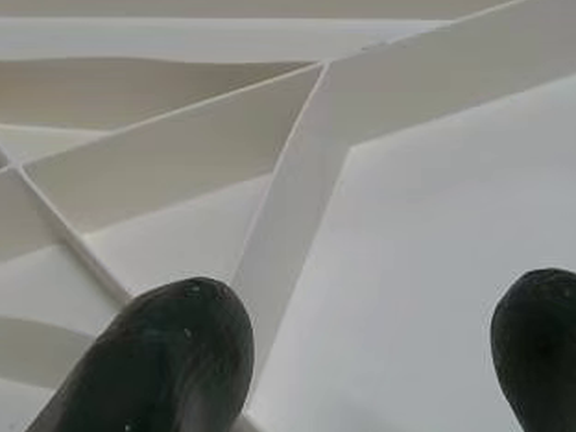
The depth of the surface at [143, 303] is 9 cm.
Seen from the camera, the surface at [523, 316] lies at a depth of 9 cm.
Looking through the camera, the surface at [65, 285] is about 21 cm away.
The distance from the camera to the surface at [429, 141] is 21 cm.
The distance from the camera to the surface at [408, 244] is 19 cm.
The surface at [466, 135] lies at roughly 21 cm from the camera.
